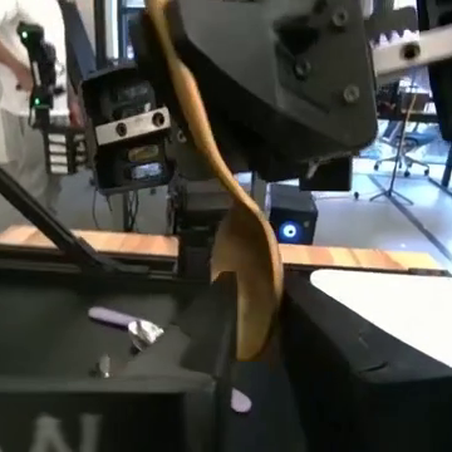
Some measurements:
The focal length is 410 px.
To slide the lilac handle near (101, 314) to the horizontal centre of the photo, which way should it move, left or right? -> right
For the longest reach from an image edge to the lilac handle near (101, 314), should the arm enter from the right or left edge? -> right
